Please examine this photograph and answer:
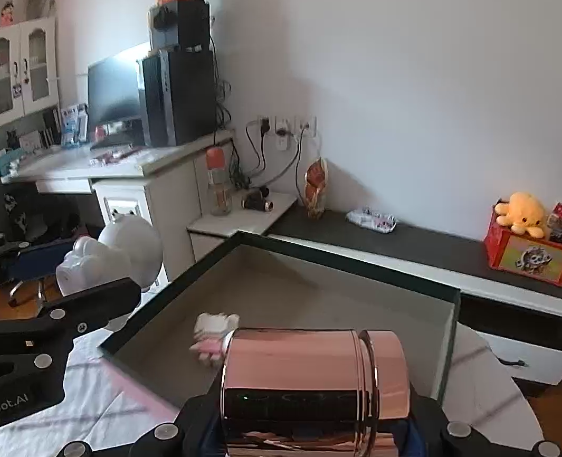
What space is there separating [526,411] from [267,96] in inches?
51.51

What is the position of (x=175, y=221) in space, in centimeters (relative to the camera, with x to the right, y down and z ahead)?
(-38.4, -3.5, 114.8)

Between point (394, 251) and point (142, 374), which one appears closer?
point (142, 374)

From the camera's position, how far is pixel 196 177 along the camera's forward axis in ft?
3.967

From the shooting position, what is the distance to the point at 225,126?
1.393 metres

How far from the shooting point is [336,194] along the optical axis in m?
1.327

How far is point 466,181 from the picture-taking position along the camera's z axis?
107.2cm

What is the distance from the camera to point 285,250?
1.292 ft

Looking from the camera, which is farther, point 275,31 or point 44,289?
point 44,289

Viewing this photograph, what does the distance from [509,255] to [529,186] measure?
31.0cm

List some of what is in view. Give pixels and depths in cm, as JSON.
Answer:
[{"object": "rose-gold metal canister", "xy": [315, 396], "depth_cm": 7.8}]

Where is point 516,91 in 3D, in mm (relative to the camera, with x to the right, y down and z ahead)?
(792, -534, 852)

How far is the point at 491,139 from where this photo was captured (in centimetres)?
96.9

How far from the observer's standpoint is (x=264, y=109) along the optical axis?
1.297m

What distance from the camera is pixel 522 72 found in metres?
0.812

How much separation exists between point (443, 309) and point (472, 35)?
1059 mm

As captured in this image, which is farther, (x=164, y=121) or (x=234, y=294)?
(x=164, y=121)

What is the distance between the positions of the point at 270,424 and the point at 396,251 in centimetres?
104.7
